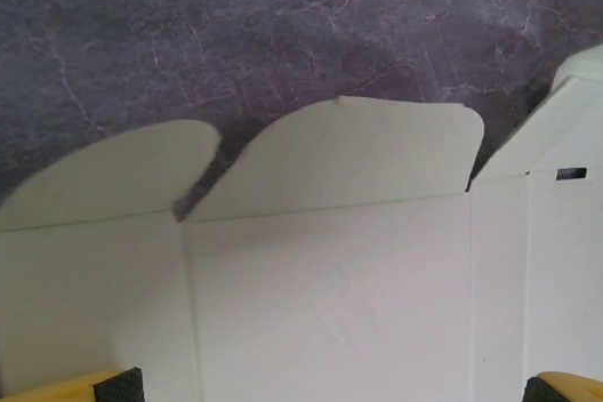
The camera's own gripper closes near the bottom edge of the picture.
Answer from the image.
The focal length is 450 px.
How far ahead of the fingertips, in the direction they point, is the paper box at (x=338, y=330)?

0.04 meters or so.

